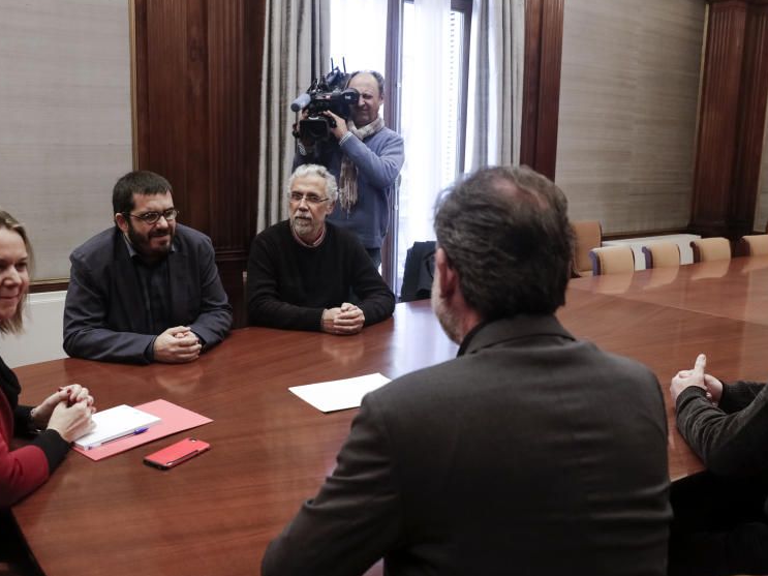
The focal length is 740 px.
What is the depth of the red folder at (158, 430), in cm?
159.8
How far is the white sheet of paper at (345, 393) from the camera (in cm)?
183.3
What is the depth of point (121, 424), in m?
1.588
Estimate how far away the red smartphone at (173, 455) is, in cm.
145.1
